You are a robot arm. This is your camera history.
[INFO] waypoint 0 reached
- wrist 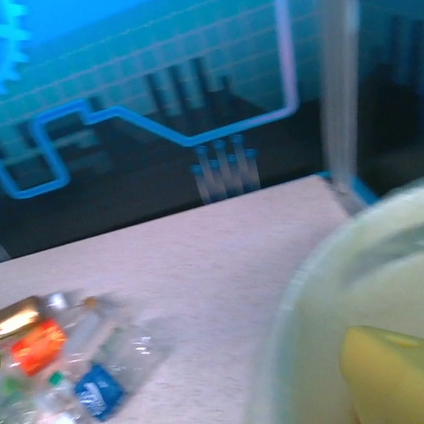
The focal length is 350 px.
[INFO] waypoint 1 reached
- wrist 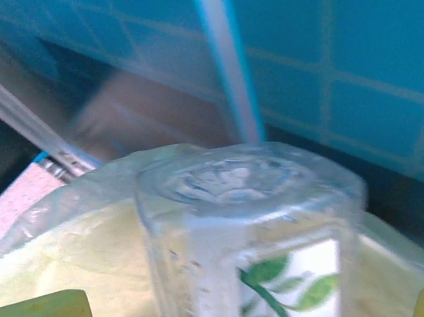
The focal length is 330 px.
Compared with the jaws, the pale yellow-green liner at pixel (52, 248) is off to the left.
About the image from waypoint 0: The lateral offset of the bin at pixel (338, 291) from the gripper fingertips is 108 mm to the right.
